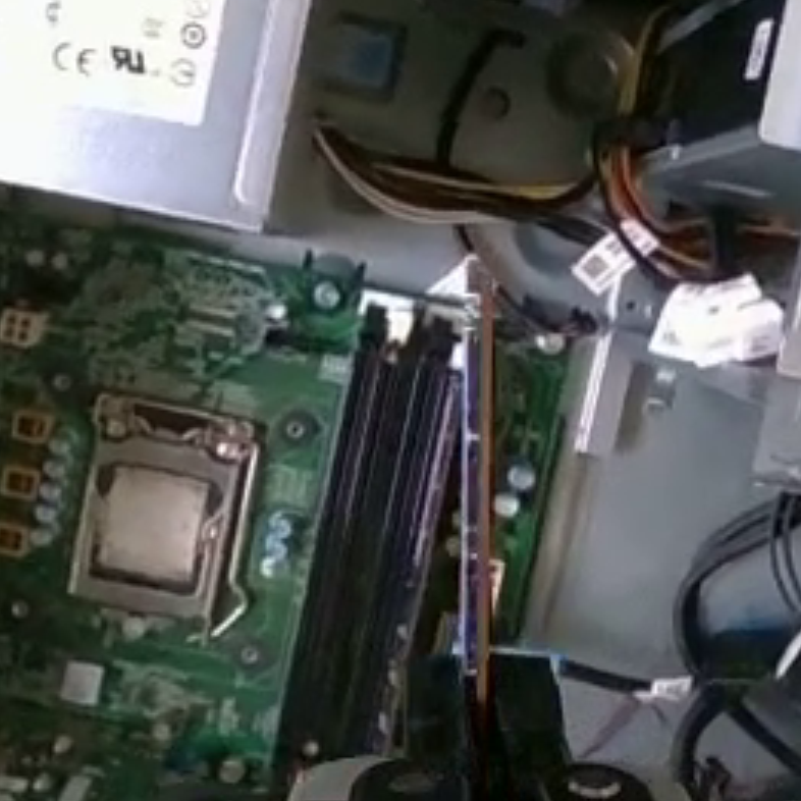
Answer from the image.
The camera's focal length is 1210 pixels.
Query: width of the processor socket? (in inches) Reply in plain English.
Result: The processor socket is roughly 1.9 inches across.
Query: Estimate depth: the processor socket. (in inches) Reply in plain English.
Result: In camera coordinates, the processor socket has a depth of 15.0 inches.
